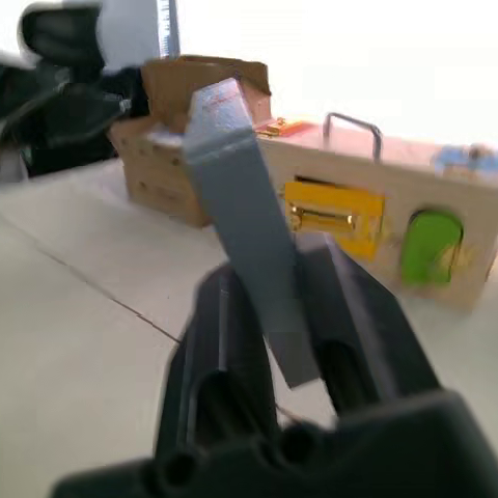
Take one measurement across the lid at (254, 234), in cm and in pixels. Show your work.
True span ≈ 1.4 cm
Endpoints: (223, 245), (286, 224)
Span in pixels = √((286 - 223)² + (245 - 224)²) = 66 px
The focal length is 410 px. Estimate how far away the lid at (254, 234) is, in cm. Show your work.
Distance = focal length · true span / span in pixels = 410 · 1.4 / 66 = 8.7 cm
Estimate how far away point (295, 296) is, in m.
0.087
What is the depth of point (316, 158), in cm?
44.7
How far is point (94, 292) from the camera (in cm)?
44.9
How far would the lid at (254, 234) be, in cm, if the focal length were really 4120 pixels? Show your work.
Distance = focal length · true span / span in pixels = 4120 · 1.4 / 66 = 87.4 cm
